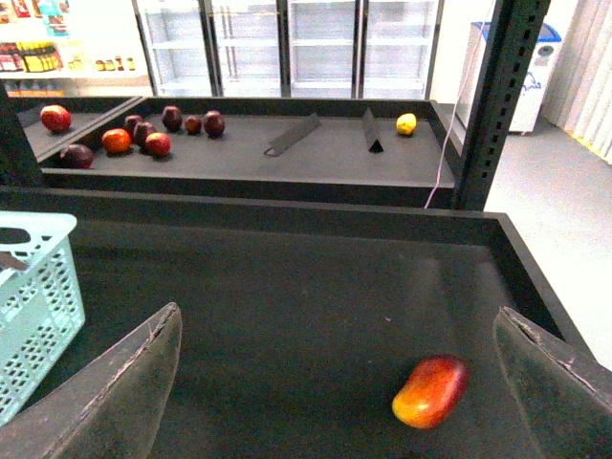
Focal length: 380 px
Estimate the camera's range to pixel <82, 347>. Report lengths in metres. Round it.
0.57 m
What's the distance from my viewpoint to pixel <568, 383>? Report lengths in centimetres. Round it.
8 cm
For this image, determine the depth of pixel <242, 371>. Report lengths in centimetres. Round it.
55 cm
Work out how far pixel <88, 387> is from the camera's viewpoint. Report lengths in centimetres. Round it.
7 cm
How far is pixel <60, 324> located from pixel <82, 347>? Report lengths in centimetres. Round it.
5 cm
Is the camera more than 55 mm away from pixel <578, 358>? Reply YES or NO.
YES
